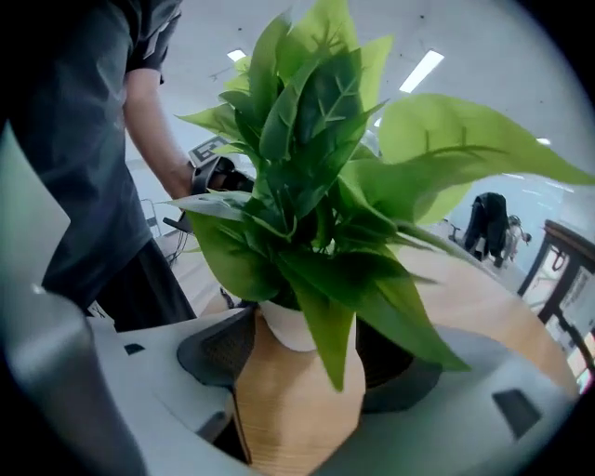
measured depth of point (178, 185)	160 millimetres.
